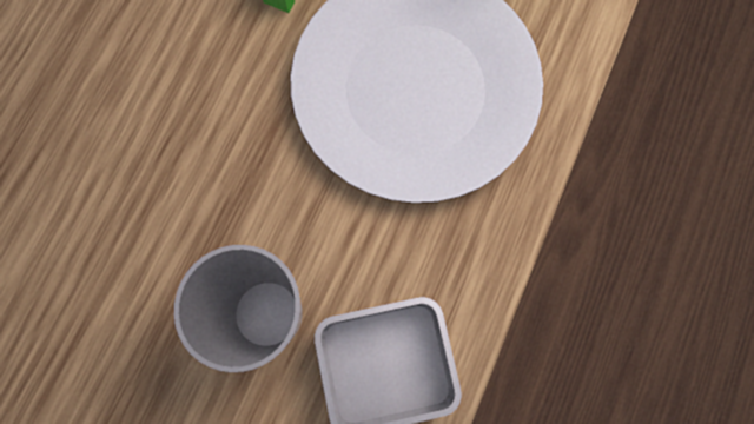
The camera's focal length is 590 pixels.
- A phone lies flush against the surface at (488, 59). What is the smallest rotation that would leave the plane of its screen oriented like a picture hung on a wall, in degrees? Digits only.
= 70
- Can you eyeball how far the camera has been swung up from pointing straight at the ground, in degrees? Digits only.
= 12
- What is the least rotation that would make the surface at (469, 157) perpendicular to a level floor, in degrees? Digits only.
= 67
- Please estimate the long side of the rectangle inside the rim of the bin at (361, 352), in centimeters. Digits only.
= 8.9
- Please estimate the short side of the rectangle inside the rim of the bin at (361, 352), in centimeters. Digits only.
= 7.8
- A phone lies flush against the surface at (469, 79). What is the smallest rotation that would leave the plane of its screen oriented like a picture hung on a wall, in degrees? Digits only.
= 90
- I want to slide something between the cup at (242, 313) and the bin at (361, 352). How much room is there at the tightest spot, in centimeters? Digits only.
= 1.3
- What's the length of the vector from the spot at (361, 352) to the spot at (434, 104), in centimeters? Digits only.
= 22.2
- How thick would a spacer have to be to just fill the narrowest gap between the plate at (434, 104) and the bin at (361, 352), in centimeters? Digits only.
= 7.9
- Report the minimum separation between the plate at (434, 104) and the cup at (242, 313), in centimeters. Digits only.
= 9.4
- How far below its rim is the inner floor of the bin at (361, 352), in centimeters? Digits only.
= 4.0
